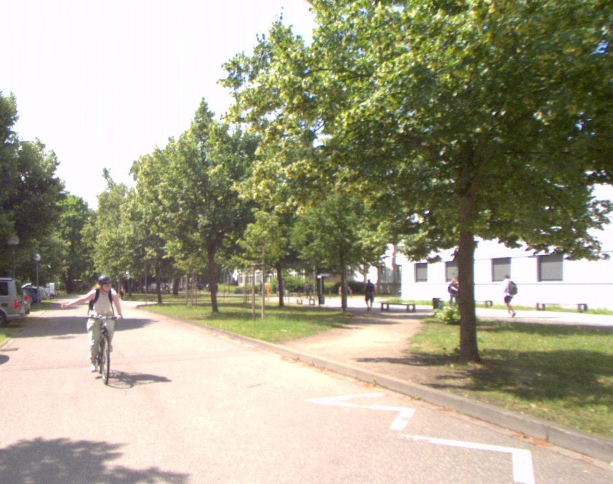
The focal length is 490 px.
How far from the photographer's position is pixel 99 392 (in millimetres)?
7028

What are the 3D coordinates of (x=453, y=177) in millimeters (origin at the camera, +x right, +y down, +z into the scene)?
(1959, -892, 8155)

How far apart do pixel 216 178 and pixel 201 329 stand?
554cm

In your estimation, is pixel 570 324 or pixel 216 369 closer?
pixel 216 369

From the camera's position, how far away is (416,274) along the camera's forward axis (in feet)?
136

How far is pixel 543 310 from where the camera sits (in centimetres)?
2907

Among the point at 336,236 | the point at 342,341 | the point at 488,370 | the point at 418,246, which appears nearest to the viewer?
the point at 488,370

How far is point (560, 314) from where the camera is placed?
2702 cm

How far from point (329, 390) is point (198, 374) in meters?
2.49

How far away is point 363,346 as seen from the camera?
1244cm

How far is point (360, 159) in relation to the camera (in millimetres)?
7447

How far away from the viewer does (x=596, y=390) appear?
7348mm

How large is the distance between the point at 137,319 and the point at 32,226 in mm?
6381

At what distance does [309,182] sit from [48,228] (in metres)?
17.0

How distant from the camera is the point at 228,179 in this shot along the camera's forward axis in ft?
64.1

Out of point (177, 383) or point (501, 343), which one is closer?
point (177, 383)

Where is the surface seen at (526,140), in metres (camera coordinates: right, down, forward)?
(2.92, -1.38, 8.33)

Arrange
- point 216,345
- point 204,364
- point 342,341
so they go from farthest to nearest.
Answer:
point 342,341, point 216,345, point 204,364

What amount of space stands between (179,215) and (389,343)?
897cm

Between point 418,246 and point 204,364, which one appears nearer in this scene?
point 204,364

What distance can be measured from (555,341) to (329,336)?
5.35 meters

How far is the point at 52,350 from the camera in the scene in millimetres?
11574

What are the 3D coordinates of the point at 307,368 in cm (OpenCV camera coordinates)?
(-6, 224, 889)
